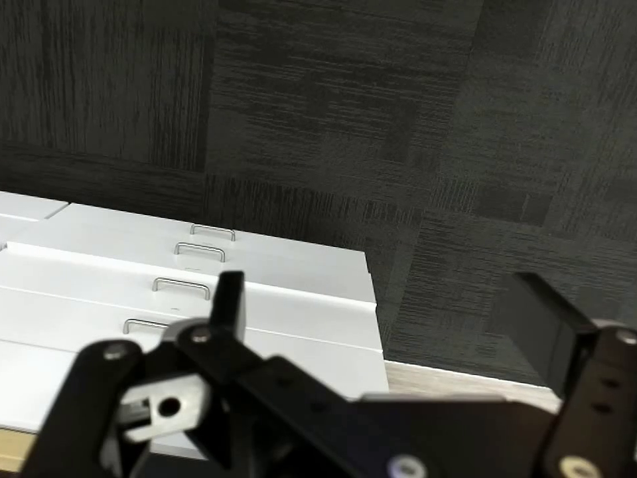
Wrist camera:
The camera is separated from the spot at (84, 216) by 116 centimeters.
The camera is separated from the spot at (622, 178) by 135 centimeters.
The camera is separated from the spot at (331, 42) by 121 centimeters.
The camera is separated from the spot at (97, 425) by 8 centimeters.
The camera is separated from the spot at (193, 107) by 126 centimeters.
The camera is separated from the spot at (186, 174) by 133 centimeters.
